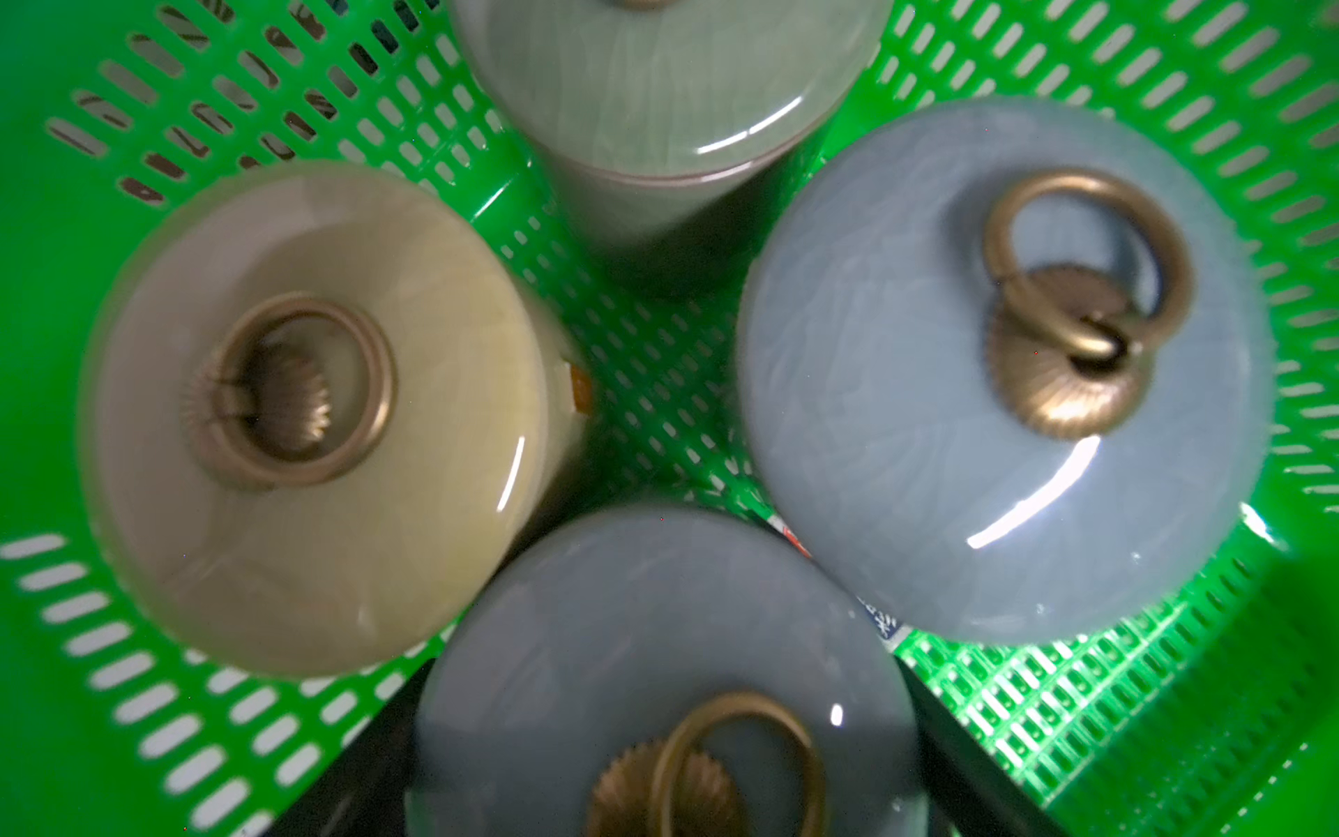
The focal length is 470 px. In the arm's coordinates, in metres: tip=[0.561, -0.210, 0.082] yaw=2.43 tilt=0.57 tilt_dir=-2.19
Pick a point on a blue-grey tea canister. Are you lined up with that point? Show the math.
Blue-grey tea canister: pixel (653, 630)
Spot straight below the gripper: (661, 675)
Error right in the image ≈ 0.001 m
Error up in the image ≈ 0.019 m
Image right, in the arm's axes = (cos(yaw), sin(yaw)) = (cos(2.43), sin(2.43)) = (-0.757, 0.653)
Image up, in the arm's axes = (-sin(yaw), cos(yaw)) = (-0.653, -0.757)
Move = error right × image right + error up × image up = 0.001 × (-0.757, 0.653) + 0.019 × (-0.653, -0.757) = (-0.013, -0.014) m
Goal = tip + move = (0.561, -0.210) + (-0.013, -0.014) = (0.548, -0.224) m
Length of the move = √((-0.013)² + (-0.014)²) = 0.019 m
Lined up (within 0.02 m)? 0.019 < 0.02, so yes
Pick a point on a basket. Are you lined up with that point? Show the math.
Basket: pixel (1088, 725)
Spot straight below the gripper: (661, 675)
Error right in the image ≈ 0.129 m
Error up in the image ≈ -0.038 m
Image right, in the arm's axes = (cos(yaw), sin(yaw)) = (cos(2.43), sin(2.43)) = (-0.757, 0.653)
Image up, in the arm's axes = (-sin(yaw), cos(yaw)) = (-0.653, -0.757)
Move = error right × image right + error up × image up = 0.129 × (-0.757, 0.653) + (-0.038) × (-0.653, -0.757) = (-0.073, 0.113) m
Goal = tip + move = (0.561, -0.210) + (-0.073, 0.113) = (0.488, -0.097) m
Length of the move = √((-0.073)² + 0.113²) = 0.135 m
Lined up (within 0.02 m)? 0.135 ≥ 0.02, so no
